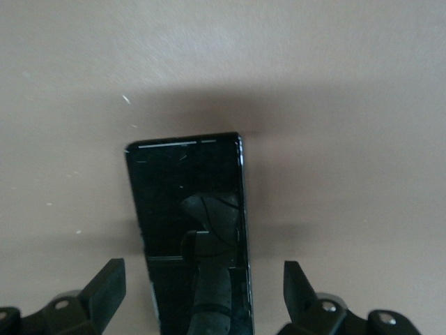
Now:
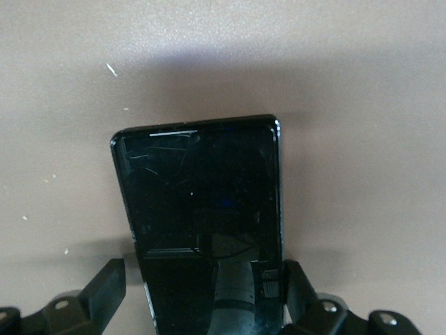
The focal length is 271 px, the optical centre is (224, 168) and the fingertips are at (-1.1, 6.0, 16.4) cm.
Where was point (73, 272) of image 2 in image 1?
[82, 249]
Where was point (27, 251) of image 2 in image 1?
[47, 231]
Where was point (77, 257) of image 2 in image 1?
[87, 236]
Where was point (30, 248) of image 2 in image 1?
[50, 228]
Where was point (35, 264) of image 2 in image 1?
[51, 242]
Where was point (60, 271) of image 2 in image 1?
[72, 248]
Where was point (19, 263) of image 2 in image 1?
[40, 240]
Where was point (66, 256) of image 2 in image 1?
[78, 235]
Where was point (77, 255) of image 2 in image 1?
[87, 234]
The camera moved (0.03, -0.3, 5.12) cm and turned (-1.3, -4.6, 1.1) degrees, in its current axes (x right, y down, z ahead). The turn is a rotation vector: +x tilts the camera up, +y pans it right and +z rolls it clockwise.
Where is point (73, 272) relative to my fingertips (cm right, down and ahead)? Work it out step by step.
In image 1: (82, 249)
Lens distortion: small
Corrected for the turn = (82, 249) rotated by (1.3, 4.6, -1.1) degrees = (111, 242)
Parallax in x = 111 − 73 = 38 px
Pixels from centre = 111 − 224 = -113 px
Depth = (focal length × move right − pixels from centre × move ahead) ÷ parallax = (271 × 0.03 − (-113) × 5.12) ÷ 38 = (8.13 − (-578.56)) ÷ 38 = 586.69 ÷ 38 = 15.4 cm
Right of the camera = (x − centre x) × depth ÷ focal length = (73 − 224) × 15.4 ÷ 271 = -8.6 cm
Down from the camera = (y − centre y) × depth ÷ focal length = (272 − 168) × 15.4 ÷ 271 = 5.9 cm
Offset = (right, down, depth) − fingertips = (-8.6, 5.9, 15.4) − (-1.1, 6.0, 16.4) = (-7.5, -0.1, -1.0) cm
Between the fingers? no
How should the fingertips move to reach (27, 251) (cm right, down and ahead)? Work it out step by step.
In image 1: (47, 231)
Lens distortion: small
Corrected for the turn = (47, 231) rotated by (1.3, 4.6, -1.1) degrees = (78, 225)
Parallax in x = 78 − 27 = 51 px
Pixels from centre = 78 − 224 = -146 px
Depth = (focal length × move right − pixels from centre × move ahead) ÷ parallax = (271 × 0.03 − (-146) × 5.12) ÷ 51 = (8.13 − (-747.52)) ÷ 51 = 755.65 ÷ 51 = 14.8 cm
Right of the camera ≈ -10.9 cm
Down from the camera ≈ 4.6 cm
Offset = (right, down, depth) − fingertips = (-10.9, 4.6, 14.8) − (-1.1, 6.0, 16.4) = (-9.8, -1.4, -1.6) cm
Between the fingers? no
